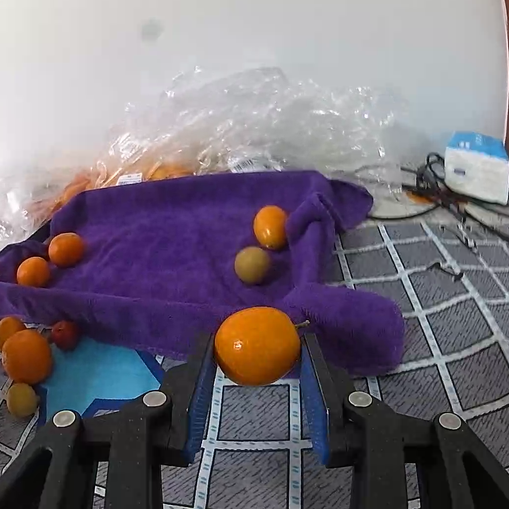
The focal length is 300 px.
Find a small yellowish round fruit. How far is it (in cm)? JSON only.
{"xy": [22, 399], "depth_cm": 14.0}
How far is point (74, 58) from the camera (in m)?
0.362
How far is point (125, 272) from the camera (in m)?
0.255
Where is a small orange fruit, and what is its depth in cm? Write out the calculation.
Position in the image: (271, 219)
Endpoints: (270, 205), (270, 249)
Size in pixels = 249 - 205 = 44 px
Physical size ~ 3.7 cm
Distance from the camera = focal length * physical size / size in pixels = 300 * 3.7 / 44 = 25.2 cm
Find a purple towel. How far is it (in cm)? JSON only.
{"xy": [153, 281], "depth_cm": 24.0}
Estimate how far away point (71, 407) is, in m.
0.153
